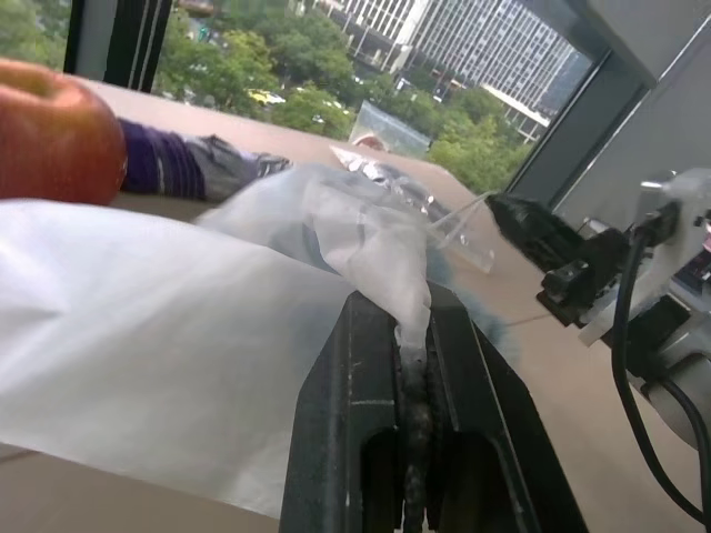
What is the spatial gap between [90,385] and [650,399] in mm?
298

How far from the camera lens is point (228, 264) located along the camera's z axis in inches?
3.62

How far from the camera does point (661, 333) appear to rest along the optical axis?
0.253 metres

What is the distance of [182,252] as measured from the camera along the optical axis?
9.2 centimetres

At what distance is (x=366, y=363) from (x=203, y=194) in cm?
29.1

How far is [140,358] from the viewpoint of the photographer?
0.084m

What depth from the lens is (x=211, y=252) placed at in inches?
3.66

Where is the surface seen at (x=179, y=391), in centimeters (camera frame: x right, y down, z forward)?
(-3.5, 2.4, 8.5)

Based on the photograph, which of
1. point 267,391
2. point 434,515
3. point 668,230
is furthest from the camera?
point 668,230

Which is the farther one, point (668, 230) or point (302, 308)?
point (668, 230)

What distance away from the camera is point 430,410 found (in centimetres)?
6.3

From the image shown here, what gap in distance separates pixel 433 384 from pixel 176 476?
0.175 ft

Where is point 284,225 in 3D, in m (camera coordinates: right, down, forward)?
(-0.017, -0.010, 0.105)

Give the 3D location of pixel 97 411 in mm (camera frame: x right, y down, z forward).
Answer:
(-49, 27, 80)

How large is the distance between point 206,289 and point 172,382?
0.063ft

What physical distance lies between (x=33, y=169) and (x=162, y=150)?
0.109 meters

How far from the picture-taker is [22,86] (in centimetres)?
21.6

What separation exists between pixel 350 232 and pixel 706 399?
0.853ft

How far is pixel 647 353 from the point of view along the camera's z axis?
257 millimetres

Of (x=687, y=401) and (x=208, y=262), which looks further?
(x=687, y=401)

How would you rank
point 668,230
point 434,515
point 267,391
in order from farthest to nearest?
point 668,230
point 267,391
point 434,515

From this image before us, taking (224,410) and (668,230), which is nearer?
(224,410)

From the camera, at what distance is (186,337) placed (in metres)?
0.086
